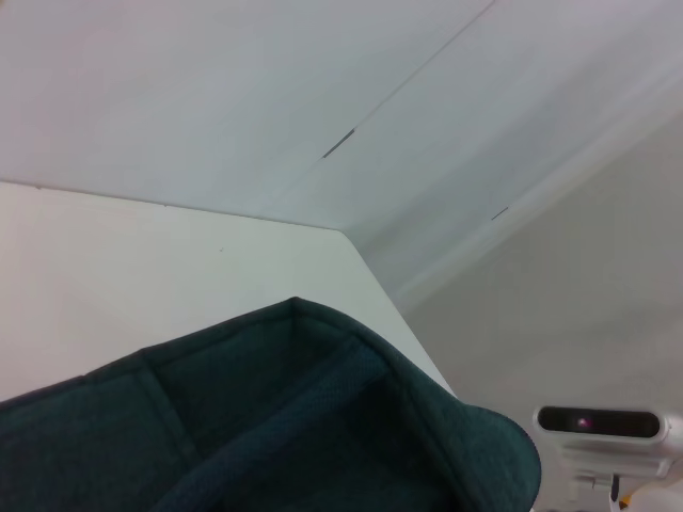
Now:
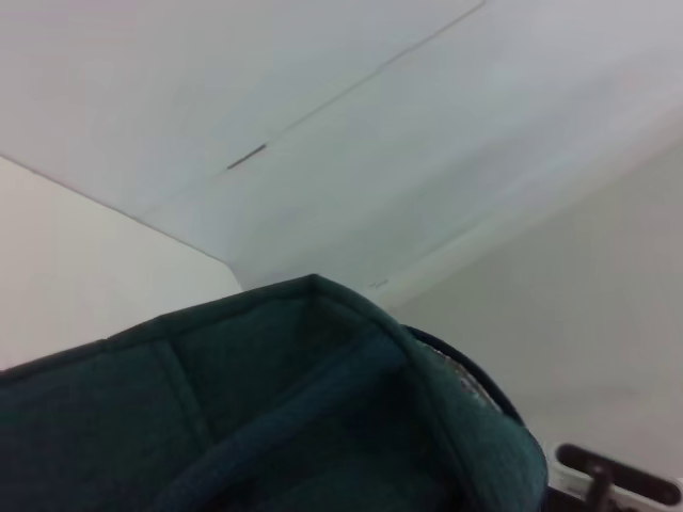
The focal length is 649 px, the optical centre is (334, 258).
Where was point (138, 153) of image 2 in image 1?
[239, 167]
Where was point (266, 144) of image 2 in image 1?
[354, 129]
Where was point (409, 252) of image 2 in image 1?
[525, 179]
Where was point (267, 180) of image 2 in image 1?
[361, 157]
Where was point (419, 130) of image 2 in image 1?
[508, 76]
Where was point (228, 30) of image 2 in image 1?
[294, 54]
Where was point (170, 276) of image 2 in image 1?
[288, 262]
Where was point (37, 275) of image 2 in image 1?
[174, 299]
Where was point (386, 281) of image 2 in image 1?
[507, 209]
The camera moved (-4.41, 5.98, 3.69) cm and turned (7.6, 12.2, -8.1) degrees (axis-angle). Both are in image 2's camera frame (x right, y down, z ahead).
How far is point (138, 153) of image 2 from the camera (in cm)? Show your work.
In image 1: (239, 167)
Lens distortion: small
With the camera's turn undone = (239, 167) rotated by (-7.6, -12.2, 8.1) degrees = (102, 228)
Shift in y = 228 − 153 = 75 px
Pixels from centre = 228 − 258 = -30 px
Depth = (focal length × move down − pixels from centre × move ahead) ÷ shift = (649 × 5.98 − (-30) × 3.69) ÷ 75 = (3881.02 − (-110.7)) ÷ 75 = 3991.72 ÷ 75 = 53.2 cm
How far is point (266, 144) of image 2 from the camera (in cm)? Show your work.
In image 1: (354, 129)
Lens distortion: small
With the camera's turn undone = (354, 129) rotated by (-7.6, -12.2, 8.1) degrees = (228, 210)
Shift in y = 210 − 144 = 66 px
Pixels from centre = 210 − 258 = -48 px
Depth = (focal length × move down − pixels from centre × move ahead) ÷ shift = (649 × 5.98 − (-48) × 3.69) ÷ 66 = (3881.02 − (-177.12)) ÷ 66 = 4058.14 ÷ 66 = 61.5 cm
